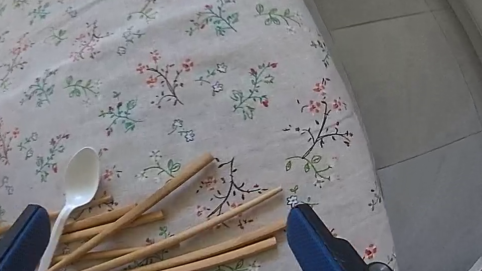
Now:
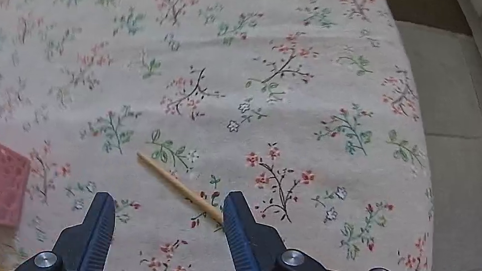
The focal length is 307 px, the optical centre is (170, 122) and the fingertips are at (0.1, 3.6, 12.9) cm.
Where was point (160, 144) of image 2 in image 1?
[73, 85]
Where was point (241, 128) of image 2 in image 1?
[128, 49]
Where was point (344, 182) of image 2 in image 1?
[221, 58]
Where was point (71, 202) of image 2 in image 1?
[24, 154]
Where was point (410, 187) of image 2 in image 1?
[290, 44]
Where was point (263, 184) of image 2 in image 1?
[153, 83]
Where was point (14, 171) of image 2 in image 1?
out of view
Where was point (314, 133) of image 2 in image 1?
[186, 31]
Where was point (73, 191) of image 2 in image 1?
[23, 146]
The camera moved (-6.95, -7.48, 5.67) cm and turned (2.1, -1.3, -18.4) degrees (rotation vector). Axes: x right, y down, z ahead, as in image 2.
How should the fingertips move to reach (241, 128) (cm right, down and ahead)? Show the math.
In image 1: (128, 49)
Lens distortion: small
Without the rotation = (128, 49) rotated by (-2.1, 1.3, 18.4) degrees = (158, 52)
Disparity in x = 158 - 241 = -83 px
Pixels from centre = 158 - 170 = -12 px
Depth = (focal length × move right - pixels from centre × move ahead) / disparity = (307 × (-6.95) - (-12) × 5.67) / (-83) = (-2133.65 - (-68.04)) / (-83) = -2065.61 / (-83) = 24.9 cm
Right of the camera ≈ 5.9 cm
Down from the camera ≈ 0.5 cm
From the fingertips = (right, down, depth) - fingertips = (5.9, 0.5, 24.9) - (0.1, 3.6, 12.9) = (5.8, -3.1, 12.0) cm
If I closed now, would that point be between the fingertips? no
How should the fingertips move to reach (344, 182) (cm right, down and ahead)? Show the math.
In image 1: (221, 58)
Lens distortion: too large to triangulate
Depth by eye ≈ 20.6 cm
Right of the camera ≈ 13.4 cm
Down from the camera ≈ 4.6 cm
From the fingertips = (right, down, depth) - fingertips = (13.4, 4.6, 20.6) - (0.1, 3.6, 12.9) = (13.3, 1.0, 7.7) cm
If I closed now, would that point be between the fingertips? no
